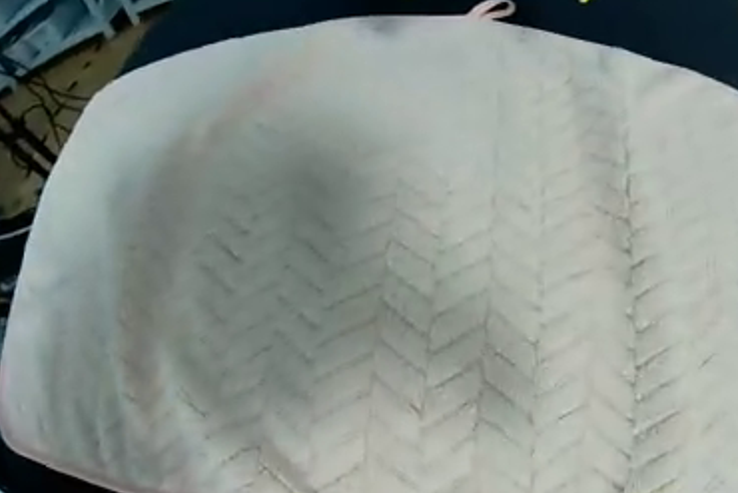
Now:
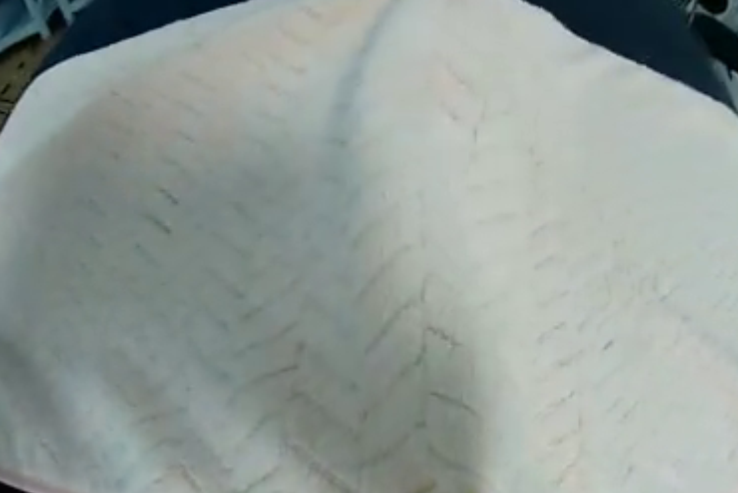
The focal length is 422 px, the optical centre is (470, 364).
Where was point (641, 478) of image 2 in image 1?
[723, 492]
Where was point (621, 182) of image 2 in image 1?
[712, 206]
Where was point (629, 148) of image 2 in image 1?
[717, 171]
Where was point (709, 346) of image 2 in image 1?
out of view
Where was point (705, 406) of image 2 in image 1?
out of view
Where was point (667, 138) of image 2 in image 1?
out of view
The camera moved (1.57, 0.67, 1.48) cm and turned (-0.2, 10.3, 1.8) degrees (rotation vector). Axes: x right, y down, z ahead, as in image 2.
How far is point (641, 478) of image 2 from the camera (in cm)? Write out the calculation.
In image 1: (723, 492)
Lens distortion: too large to triangulate
Depth ~ 20.2 cm
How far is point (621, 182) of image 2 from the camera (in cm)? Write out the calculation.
In image 1: (712, 206)
Lens distortion: too large to triangulate
Depth ~ 23.6 cm
